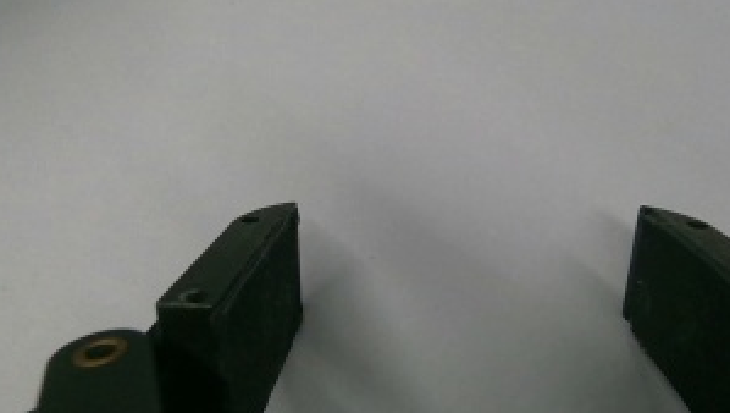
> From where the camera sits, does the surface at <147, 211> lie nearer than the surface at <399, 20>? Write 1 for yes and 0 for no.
1
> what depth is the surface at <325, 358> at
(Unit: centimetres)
10.1 cm
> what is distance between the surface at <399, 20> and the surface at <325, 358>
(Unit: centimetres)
9.3 cm
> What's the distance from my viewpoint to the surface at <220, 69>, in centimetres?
14.0 cm
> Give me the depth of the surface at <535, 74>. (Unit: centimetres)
13.2 cm
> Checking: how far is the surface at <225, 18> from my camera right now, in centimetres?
15.0 cm
